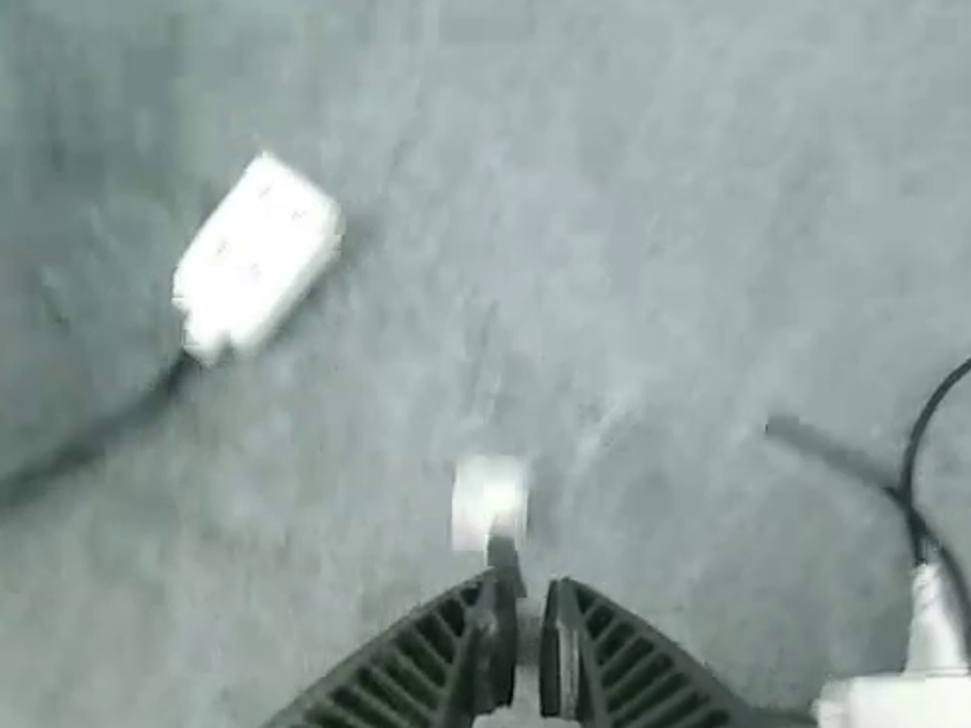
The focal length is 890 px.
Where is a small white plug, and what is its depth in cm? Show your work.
Position in the image: (269, 239)
Edges: (187, 348), (313, 183)
Apparent span = √((313 − 187)² + (348 − 183)²) = 208 px
Actual span ≈ 6.7 cm
Depth = focal length × actual span ÷ apparent span = 890 × 6.7 ÷ 208 = 28.7 cm
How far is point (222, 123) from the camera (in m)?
0.31
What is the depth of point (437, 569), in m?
0.30
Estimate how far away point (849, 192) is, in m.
0.36
